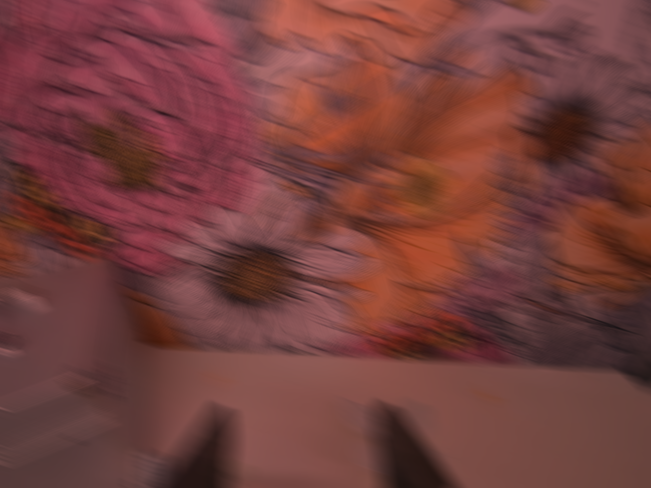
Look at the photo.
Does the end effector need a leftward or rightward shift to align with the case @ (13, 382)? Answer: left
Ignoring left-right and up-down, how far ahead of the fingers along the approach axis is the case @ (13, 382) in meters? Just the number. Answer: 0.102
